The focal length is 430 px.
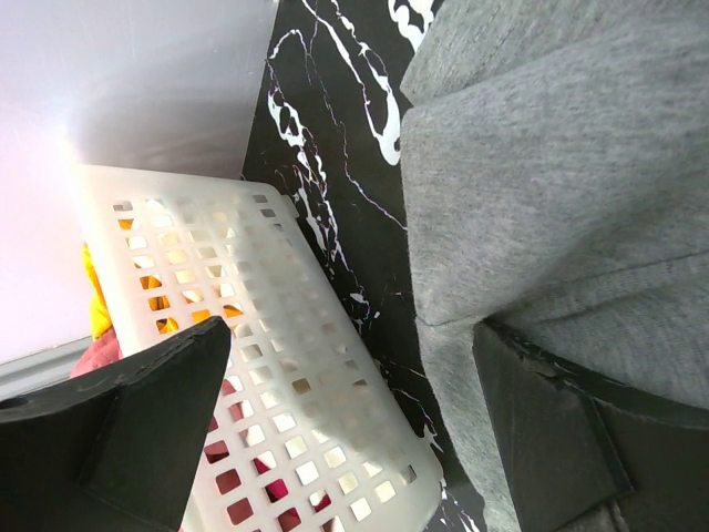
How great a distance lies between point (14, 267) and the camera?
0.934 feet

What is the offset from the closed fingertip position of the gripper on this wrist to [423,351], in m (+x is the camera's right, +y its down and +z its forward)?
(0.027, 0.011, 0.009)

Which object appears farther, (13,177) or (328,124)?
(13,177)

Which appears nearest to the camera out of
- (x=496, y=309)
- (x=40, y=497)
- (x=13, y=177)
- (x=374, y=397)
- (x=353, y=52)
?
(x=40, y=497)

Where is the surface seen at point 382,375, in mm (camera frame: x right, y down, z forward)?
(14, 54, 223)

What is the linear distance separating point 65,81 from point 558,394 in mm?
229

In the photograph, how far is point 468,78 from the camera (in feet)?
0.393

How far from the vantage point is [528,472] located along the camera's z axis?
103 millimetres

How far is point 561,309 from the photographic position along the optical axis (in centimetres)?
11.5

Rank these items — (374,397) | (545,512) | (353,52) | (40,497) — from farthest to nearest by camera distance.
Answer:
(374,397)
(353,52)
(545,512)
(40,497)

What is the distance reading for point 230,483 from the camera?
144 mm

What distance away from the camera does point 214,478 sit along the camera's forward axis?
0.140 meters

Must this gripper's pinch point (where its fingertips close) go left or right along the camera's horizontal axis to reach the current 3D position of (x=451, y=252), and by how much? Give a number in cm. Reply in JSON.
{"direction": "right", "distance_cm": 3.0}

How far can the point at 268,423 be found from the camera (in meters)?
0.163

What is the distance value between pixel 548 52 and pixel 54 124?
221 mm

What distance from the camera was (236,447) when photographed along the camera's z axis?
0.151 metres

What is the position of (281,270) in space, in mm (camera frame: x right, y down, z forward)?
(-37, 0, 213)

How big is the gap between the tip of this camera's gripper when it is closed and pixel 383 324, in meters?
0.061

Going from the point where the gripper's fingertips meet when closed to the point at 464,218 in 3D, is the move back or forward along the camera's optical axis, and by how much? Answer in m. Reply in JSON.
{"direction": "back", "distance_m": 0.030}

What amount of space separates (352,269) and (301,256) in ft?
0.093

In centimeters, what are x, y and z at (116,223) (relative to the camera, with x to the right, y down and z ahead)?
(-9.8, -1.9, 17.6)

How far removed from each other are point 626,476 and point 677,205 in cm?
5.3

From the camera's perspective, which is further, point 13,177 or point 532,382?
point 13,177

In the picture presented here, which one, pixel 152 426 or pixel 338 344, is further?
pixel 338 344

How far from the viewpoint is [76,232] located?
284 millimetres

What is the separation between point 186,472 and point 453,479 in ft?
0.421

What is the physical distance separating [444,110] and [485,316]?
0.209 feet
